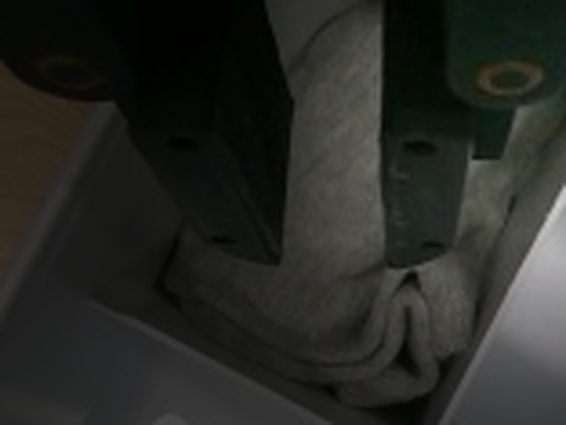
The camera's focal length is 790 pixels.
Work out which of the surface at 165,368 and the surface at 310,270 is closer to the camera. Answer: the surface at 310,270
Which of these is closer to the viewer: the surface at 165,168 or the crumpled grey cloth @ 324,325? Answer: the surface at 165,168
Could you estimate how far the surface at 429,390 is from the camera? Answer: roughly 5.4 inches
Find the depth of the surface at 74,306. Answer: roughly 5.0 inches
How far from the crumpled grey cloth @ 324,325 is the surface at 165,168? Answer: roughly 2.5 inches
